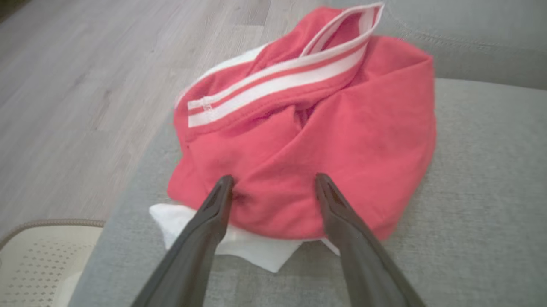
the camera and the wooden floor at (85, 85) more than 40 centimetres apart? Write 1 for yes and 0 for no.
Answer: 1
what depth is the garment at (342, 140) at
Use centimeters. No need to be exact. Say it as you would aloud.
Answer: twelve centimetres
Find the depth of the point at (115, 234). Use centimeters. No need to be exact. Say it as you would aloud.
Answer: fourteen centimetres
